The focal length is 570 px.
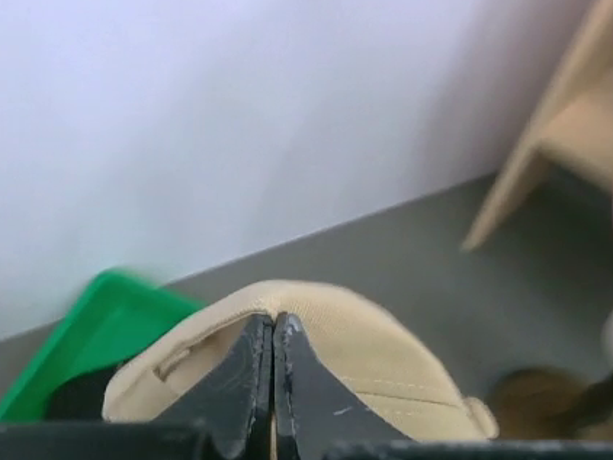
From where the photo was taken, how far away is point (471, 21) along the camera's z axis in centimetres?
62.6

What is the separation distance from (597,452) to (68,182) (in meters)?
0.54

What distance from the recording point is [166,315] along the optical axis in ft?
2.08

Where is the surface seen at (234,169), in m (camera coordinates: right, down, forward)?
(-0.078, -0.065, 0.612)

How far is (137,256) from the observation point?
63.6cm

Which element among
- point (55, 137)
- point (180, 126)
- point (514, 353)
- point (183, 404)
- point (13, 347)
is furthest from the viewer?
point (514, 353)

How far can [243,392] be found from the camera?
0.299ft

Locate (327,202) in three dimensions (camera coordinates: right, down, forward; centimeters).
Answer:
(2.7, -3.5, 74.9)

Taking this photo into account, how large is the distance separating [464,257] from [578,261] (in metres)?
0.17

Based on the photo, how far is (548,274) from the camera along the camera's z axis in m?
0.79

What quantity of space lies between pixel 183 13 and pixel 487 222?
481mm

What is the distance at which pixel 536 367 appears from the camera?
2.262ft

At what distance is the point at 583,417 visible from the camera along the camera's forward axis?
22.10 inches

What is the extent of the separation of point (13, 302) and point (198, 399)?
0.59m

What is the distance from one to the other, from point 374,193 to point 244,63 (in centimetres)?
32.6

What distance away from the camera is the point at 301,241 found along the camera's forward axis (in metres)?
0.77

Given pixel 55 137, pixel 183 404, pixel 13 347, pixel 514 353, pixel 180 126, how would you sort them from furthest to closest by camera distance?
1. pixel 514 353
2. pixel 13 347
3. pixel 180 126
4. pixel 55 137
5. pixel 183 404

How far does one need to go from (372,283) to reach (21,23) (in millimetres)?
502

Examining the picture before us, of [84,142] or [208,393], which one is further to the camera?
[84,142]

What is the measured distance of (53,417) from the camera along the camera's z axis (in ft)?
1.80

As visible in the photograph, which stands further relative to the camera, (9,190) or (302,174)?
(302,174)

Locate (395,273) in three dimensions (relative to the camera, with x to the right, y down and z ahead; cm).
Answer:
(11.7, 5.8, 75.9)

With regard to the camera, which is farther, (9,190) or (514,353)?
(514,353)
